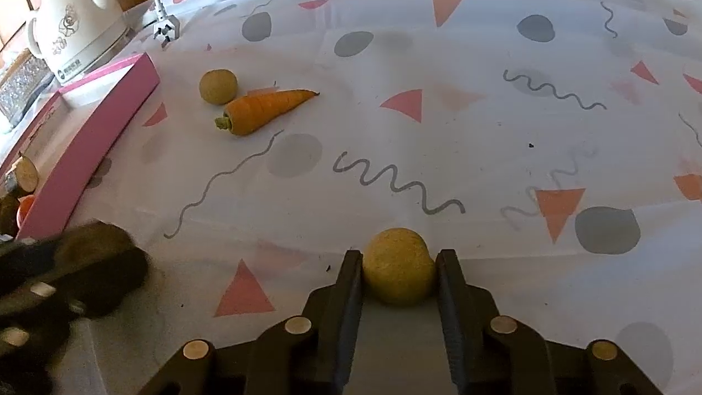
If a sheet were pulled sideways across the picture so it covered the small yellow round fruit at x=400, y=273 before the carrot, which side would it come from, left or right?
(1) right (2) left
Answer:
(1)
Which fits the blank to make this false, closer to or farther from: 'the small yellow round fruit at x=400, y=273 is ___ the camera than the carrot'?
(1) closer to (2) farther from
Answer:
(2)
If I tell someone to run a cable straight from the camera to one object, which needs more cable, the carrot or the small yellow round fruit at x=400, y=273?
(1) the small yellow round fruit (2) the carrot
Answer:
(2)
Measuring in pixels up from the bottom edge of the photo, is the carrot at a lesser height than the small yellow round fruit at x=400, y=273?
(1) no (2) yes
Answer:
(1)
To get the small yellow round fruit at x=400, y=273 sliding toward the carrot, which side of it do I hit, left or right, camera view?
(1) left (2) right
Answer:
(2)
